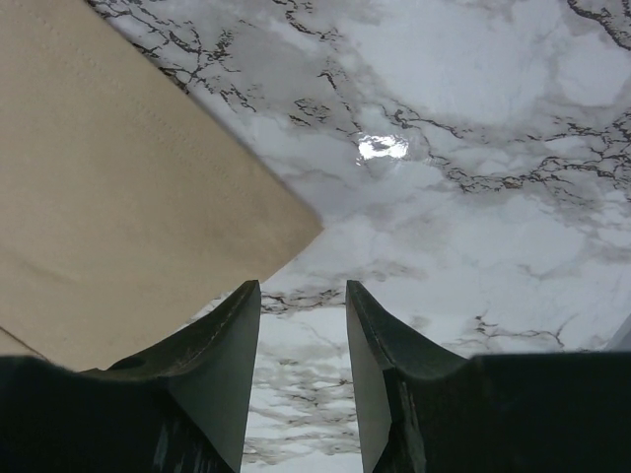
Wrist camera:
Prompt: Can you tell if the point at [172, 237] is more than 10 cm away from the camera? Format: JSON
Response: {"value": true}

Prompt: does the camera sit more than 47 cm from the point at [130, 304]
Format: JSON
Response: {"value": false}

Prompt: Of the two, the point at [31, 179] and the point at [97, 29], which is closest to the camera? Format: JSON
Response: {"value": "point at [97, 29]"}

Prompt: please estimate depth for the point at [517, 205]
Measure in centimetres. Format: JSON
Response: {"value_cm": 18.0}

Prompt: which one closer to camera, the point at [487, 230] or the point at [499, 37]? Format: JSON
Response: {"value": "point at [499, 37]"}

